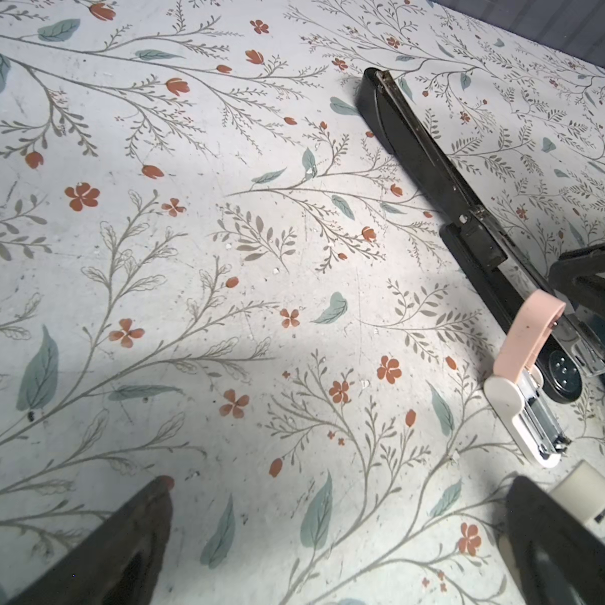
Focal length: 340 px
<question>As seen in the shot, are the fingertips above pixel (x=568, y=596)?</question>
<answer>Yes</answer>
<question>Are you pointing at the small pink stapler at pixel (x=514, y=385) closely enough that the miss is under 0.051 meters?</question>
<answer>No</answer>
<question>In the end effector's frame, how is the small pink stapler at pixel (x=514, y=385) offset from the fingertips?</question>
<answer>0.110 meters right, 0.048 meters down, 0.102 meters forward</answer>
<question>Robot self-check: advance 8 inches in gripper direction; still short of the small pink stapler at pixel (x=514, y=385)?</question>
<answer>No</answer>
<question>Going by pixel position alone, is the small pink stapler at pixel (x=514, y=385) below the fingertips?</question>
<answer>No</answer>
